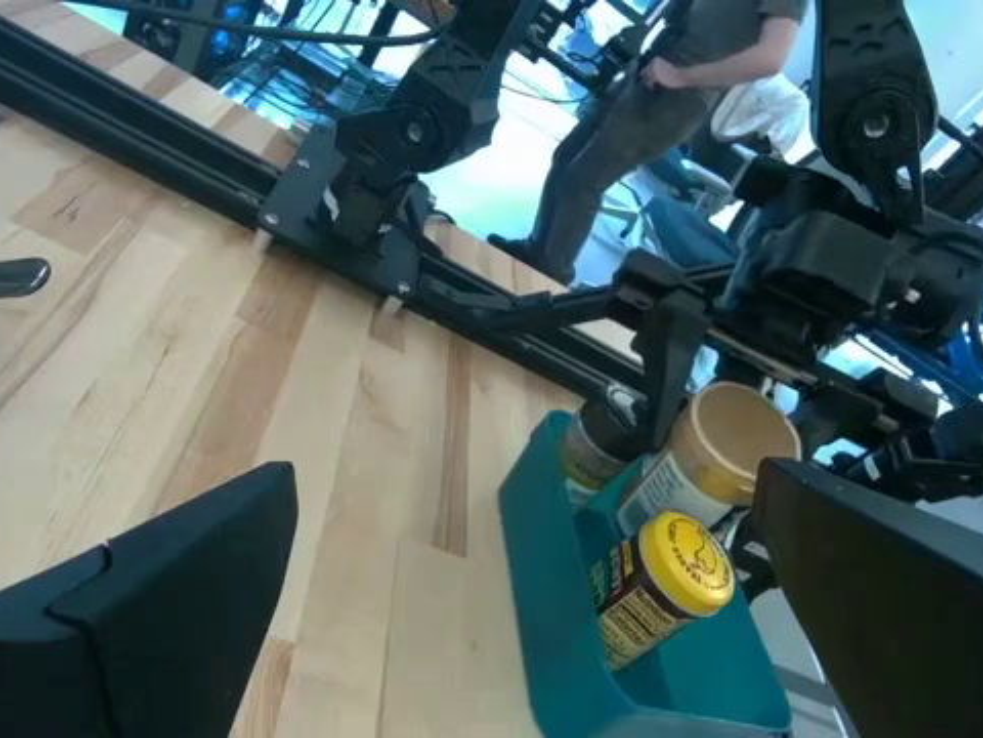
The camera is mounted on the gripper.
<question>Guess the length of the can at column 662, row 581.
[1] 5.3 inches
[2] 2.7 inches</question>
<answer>[2]</answer>
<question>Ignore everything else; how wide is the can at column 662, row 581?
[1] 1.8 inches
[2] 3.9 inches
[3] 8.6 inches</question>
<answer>[1]</answer>
